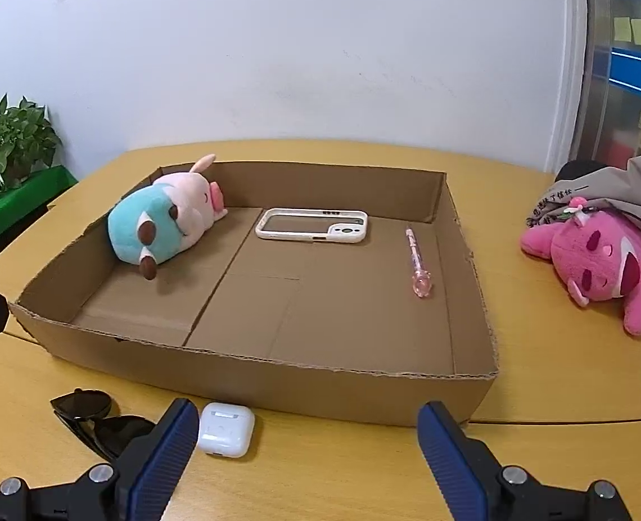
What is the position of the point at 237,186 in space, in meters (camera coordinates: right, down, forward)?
(-0.128, -0.118, 0.522)

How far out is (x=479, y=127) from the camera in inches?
32.16

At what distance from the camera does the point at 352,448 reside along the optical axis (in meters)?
0.234

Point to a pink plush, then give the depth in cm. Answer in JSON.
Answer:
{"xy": [597, 263], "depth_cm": 32.9}

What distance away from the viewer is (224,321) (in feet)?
1.120

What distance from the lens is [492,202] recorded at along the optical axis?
610 mm

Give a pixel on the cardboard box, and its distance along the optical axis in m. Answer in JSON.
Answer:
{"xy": [283, 386], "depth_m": 0.223}

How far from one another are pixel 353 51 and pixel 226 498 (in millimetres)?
917

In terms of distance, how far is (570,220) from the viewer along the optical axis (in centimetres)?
37.5

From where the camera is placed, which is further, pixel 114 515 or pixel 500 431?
pixel 500 431

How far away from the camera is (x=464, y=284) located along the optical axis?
0.307 m

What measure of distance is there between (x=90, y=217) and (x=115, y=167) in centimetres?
34.9

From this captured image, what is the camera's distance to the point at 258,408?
259 mm

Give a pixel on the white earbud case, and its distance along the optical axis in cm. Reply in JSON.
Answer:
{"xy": [225, 429], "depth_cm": 22.7}

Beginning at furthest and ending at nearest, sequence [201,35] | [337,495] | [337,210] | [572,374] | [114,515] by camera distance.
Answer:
1. [201,35]
2. [337,210]
3. [572,374]
4. [337,495]
5. [114,515]

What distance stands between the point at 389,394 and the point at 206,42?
966 millimetres

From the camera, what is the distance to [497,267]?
1.415ft

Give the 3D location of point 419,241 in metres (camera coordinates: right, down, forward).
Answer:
(0.136, -0.028, 0.466)

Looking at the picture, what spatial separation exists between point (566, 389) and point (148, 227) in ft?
1.546

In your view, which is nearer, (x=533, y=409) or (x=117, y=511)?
(x=117, y=511)
